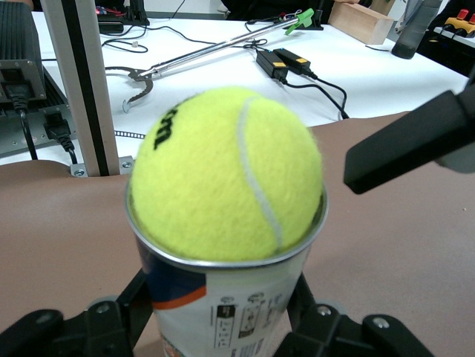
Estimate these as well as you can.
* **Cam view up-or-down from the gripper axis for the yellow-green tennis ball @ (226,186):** Up.
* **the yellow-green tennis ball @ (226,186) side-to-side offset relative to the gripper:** Right by 0.7 centimeters.
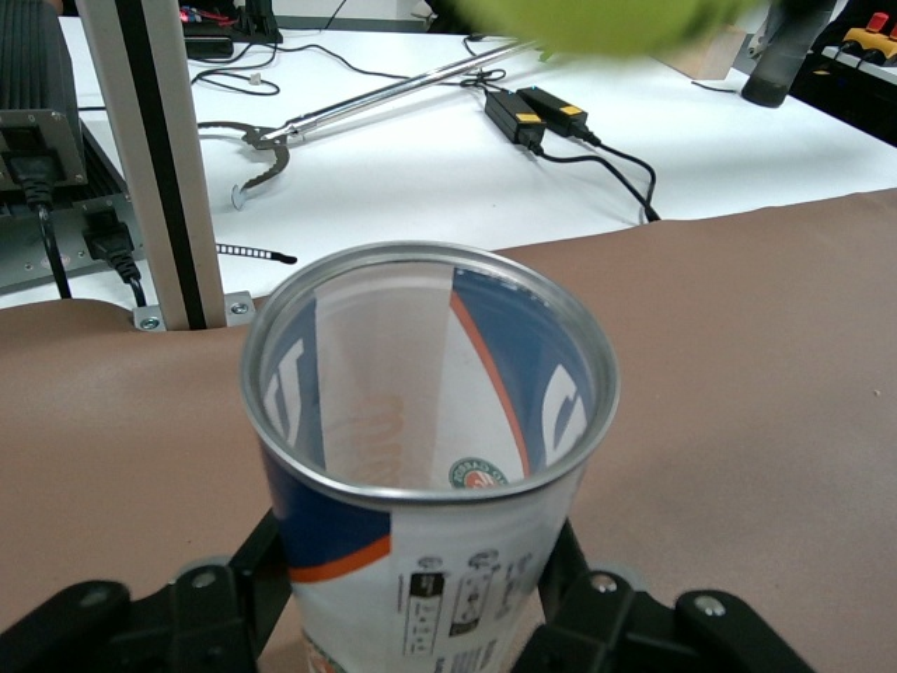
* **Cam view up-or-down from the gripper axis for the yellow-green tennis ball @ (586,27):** Up.
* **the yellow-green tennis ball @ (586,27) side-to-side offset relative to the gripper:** Right by 5.8 centimeters.
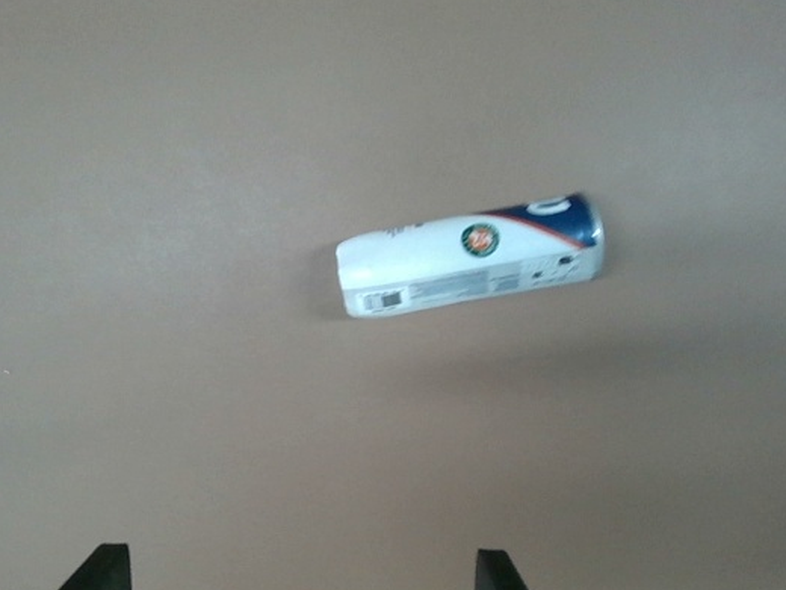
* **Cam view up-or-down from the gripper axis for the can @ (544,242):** Up.
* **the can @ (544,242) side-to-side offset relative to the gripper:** Right by 17.2 centimeters.
